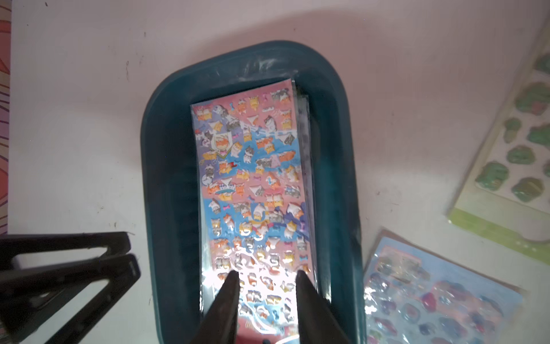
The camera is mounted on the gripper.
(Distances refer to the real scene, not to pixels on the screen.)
direct distance the spot at (411,177)–the spot at (91,119): 40.5 cm
direct distance the teal storage box at (160,166)–the animal sticker sheet at (253,178): 8.5 cm
direct distance the spot at (454,21)–the spot at (354,253): 17.8 cm
direct distance the spot at (478,238)–the spot at (288,120): 16.7 cm
nearer of the spot at (354,253) and the teal storage box at (160,166): The spot at (354,253)
range delta the spot at (91,119) minus the spot at (411,177): 12.7 cm
